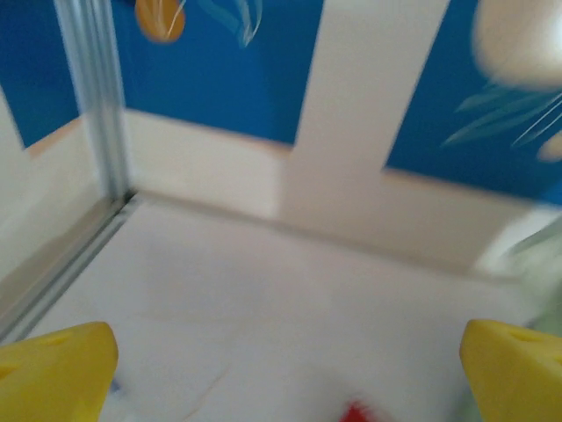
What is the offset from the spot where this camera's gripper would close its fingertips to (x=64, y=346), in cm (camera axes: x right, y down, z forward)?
(-5.0, -0.4, -1.7)

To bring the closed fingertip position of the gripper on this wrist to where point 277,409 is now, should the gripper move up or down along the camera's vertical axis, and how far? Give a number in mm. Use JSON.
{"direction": "down", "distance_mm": 161}

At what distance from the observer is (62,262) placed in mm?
438

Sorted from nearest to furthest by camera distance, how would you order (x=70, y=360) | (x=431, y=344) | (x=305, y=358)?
(x=70, y=360) < (x=305, y=358) < (x=431, y=344)

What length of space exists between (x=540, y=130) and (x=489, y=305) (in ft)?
0.799

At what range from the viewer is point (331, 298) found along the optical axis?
1.486 feet

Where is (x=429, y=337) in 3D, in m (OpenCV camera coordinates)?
(0.186, 0.159, 0.430)

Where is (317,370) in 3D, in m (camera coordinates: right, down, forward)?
(0.039, 0.174, 0.375)

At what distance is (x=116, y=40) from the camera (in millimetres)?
434

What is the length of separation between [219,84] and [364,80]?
183 millimetres

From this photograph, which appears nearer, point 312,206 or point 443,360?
point 443,360

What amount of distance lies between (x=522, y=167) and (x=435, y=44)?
7.80 inches

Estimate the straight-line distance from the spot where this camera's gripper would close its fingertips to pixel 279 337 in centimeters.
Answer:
32.6

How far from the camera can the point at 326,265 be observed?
0.496 metres

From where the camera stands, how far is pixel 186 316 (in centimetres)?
40.0

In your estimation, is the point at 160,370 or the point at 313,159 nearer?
the point at 160,370

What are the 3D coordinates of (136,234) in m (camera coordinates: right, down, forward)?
(-0.205, 0.034, 0.486)

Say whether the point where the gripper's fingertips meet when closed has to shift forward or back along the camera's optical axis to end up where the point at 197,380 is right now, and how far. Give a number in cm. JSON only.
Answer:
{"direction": "forward", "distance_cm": 25.4}

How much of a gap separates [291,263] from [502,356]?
0.417 meters

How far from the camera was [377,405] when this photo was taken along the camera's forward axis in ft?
1.168

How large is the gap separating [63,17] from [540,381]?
500mm

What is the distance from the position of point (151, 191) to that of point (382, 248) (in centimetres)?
38.8

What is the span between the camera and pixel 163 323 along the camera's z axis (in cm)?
38.9

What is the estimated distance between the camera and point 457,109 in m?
0.406

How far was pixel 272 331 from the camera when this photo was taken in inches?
15.90

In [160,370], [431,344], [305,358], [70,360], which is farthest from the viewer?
[431,344]

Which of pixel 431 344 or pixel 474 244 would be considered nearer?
pixel 431 344
